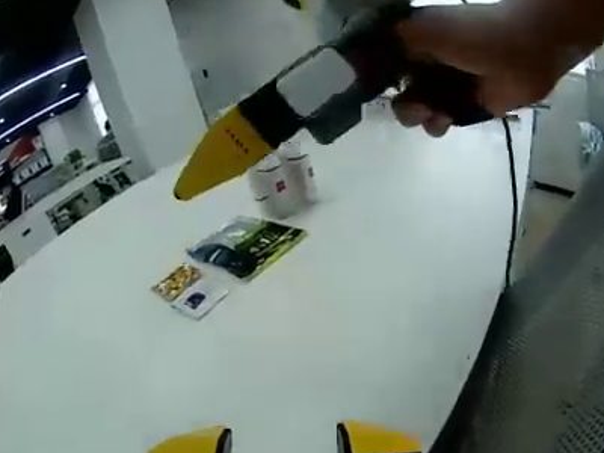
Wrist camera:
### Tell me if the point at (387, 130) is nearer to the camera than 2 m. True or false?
True.

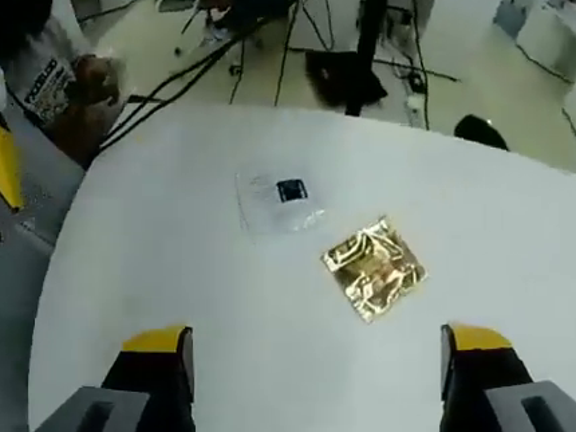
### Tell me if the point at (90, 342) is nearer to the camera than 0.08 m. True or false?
False.

